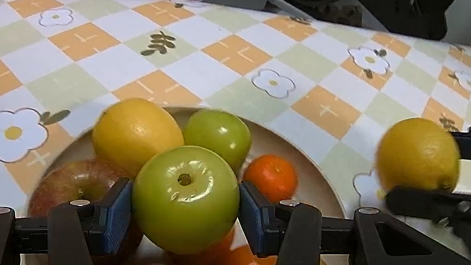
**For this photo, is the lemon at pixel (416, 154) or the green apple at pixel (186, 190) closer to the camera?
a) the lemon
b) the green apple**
b) the green apple

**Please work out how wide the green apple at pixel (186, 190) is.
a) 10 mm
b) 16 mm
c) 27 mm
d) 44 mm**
d) 44 mm

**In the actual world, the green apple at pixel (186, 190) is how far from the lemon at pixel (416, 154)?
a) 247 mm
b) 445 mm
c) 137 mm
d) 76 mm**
c) 137 mm

